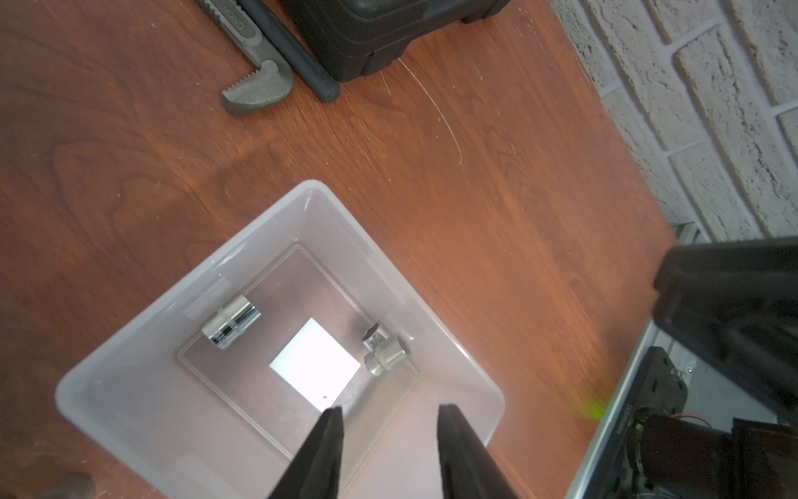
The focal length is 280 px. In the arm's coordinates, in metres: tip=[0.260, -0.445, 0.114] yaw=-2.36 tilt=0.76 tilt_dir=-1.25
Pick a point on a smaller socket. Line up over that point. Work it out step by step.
Smaller socket: at (385, 350)
Spot straight below the gripper: (334, 367)
Gap right in the picture ≈ 0.031 m
Gap up in the picture ≈ 0.010 m
Picture right, in the arm's axes = (cos(yaw), sin(yaw)) = (cos(-2.36), sin(-2.36)) = (-0.710, -0.704)
Picture up, in the arm's axes = (-sin(yaw), cos(yaw)) = (0.704, -0.710)
Move = gap right × picture right + gap up × picture up = 0.031 × (-0.710, -0.704) + 0.010 × (0.704, -0.710) = (-0.015, -0.029) m
New position = tip + move = (0.260, -0.445) + (-0.015, -0.029) = (0.245, -0.474) m
Length of the move = √((-0.015)² + (-0.029)²) = 0.033 m
Lined up before moving (within 0.02 m)? 0.033 ≥ 0.02, so no
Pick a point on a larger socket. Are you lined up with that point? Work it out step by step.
Larger socket: at (231, 322)
Spot straight below the gripper: (334, 367)
Gap right in the picture ≈ -0.060 m
Gap up in the picture ≈ 0.029 m
Picture right, in the arm's axes = (cos(yaw), sin(yaw)) = (cos(-2.36), sin(-2.36)) = (-0.710, -0.704)
Picture up, in the arm's axes = (-sin(yaw), cos(yaw)) = (0.704, -0.710)
Move = gap right × picture right + gap up × picture up = -0.060 × (-0.710, -0.704) + 0.029 × (0.704, -0.710) = (0.063, 0.022) m
New position = tip + move = (0.260, -0.445) + (0.063, 0.022) = (0.323, -0.423) m
Length of the move = √(0.063² + 0.022²) = 0.067 m
Lined up (within 0.02 m)? 0.067 ≥ 0.02, so no
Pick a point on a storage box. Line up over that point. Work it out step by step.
Storage box: at (302, 193)
Spot straight below the gripper: (334, 367)
Gap right in the picture ≈ -0.032 m
Gap up in the picture ≈ 0.080 m
Picture right, in the arm's axes = (cos(yaw), sin(yaw)) = (cos(-2.36), sin(-2.36)) = (-0.710, -0.704)
Picture up, in the arm's axes = (-sin(yaw), cos(yaw)) = (0.704, -0.710)
Move = gap right × picture right + gap up × picture up = -0.032 × (-0.710, -0.704) + 0.080 × (0.704, -0.710) = (0.079, -0.034) m
New position = tip + move = (0.260, -0.445) + (0.079, -0.034) = (0.339, -0.479) m
Length of the move = √(0.079² + (-0.034)²) = 0.086 m
Lined up before moving (within 0.02 m)? 0.086 ≥ 0.02, so no
